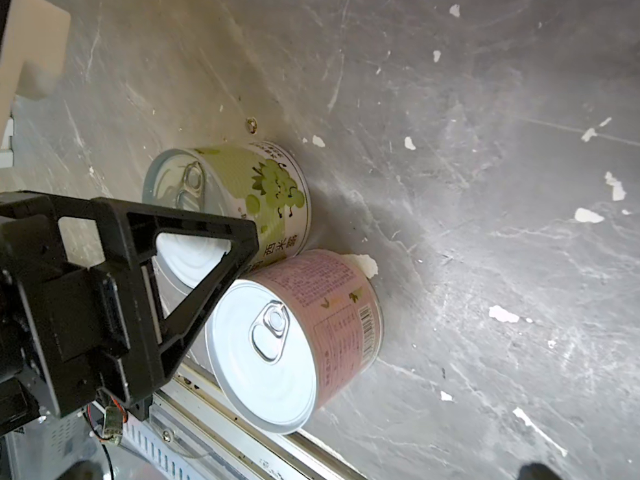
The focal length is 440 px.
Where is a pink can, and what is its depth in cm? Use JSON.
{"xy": [294, 327], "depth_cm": 20.2}
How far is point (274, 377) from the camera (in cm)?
21.7
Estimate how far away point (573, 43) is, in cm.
16.8
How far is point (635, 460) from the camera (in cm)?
18.2
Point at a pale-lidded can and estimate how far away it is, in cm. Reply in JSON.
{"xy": [238, 181], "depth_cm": 22.2}
